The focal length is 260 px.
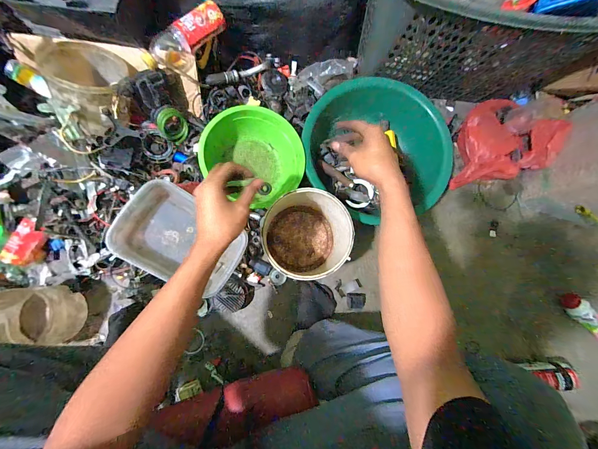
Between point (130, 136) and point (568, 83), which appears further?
point (568, 83)

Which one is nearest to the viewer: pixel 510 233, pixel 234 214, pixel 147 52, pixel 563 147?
pixel 234 214

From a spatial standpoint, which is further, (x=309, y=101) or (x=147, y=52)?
(x=309, y=101)

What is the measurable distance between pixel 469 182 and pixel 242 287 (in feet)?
2.166

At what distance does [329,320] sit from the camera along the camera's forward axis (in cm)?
62.8

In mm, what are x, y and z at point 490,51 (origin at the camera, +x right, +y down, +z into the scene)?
(403, -363, 544)

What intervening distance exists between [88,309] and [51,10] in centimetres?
62.8

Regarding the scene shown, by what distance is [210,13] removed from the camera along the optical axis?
21.14 inches

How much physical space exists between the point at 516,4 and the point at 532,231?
55.9 centimetres

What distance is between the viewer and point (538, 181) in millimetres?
668

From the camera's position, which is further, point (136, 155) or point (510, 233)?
point (510, 233)

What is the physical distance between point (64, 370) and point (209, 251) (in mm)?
334

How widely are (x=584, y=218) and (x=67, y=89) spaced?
118.5 cm

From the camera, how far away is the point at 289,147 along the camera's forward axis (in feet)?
1.997

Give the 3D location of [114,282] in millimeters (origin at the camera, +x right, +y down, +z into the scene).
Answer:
(-458, 144, 643)

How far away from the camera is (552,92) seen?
717mm

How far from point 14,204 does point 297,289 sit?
2.348ft

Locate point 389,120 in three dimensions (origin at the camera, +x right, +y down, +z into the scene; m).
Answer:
(0.250, -0.289, 0.718)

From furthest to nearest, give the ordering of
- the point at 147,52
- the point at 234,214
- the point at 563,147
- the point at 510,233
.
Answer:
the point at 510,233, the point at 563,147, the point at 147,52, the point at 234,214

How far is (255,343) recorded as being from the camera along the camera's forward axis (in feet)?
2.093

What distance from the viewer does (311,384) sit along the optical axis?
46.2 centimetres

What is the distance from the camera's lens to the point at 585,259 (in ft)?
2.262

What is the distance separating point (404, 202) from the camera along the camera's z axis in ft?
1.207
